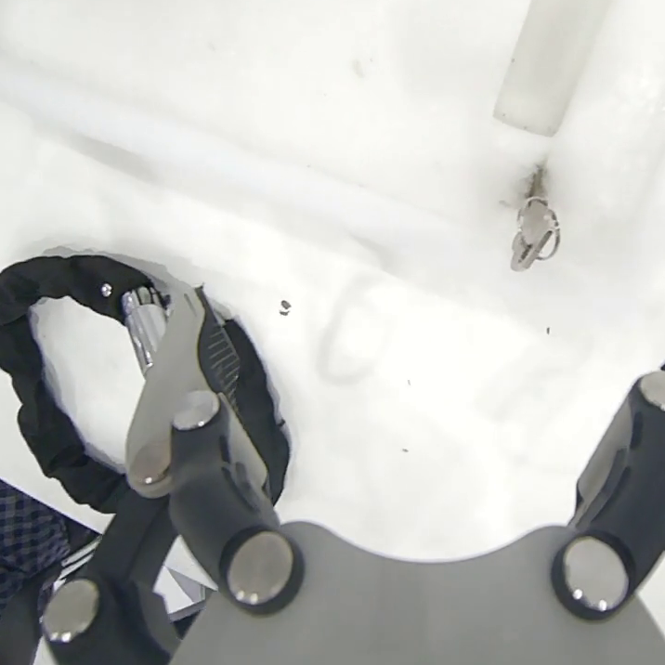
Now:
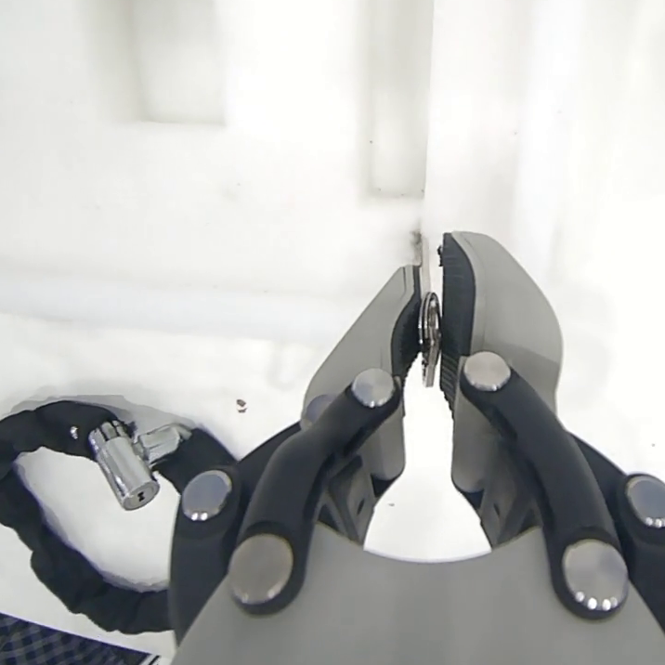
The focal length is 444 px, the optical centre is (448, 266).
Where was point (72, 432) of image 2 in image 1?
[104, 289]
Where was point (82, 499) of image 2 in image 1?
[89, 362]
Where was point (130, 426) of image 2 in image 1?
[165, 298]
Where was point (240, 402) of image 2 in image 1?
[284, 304]
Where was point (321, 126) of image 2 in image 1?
[479, 21]
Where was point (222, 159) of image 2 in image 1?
[361, 30]
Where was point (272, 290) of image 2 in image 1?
[368, 186]
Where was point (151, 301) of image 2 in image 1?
[239, 164]
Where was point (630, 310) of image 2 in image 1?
out of view
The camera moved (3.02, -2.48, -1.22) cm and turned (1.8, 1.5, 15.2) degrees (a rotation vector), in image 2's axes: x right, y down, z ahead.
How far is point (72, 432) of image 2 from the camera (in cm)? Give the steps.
In image 1: (104, 289)
Lens distortion: too large to triangulate
Depth ≈ 23.5 cm
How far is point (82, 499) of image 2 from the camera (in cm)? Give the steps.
In image 1: (89, 362)
Lens distortion: too large to triangulate
Depth ≈ 28.2 cm
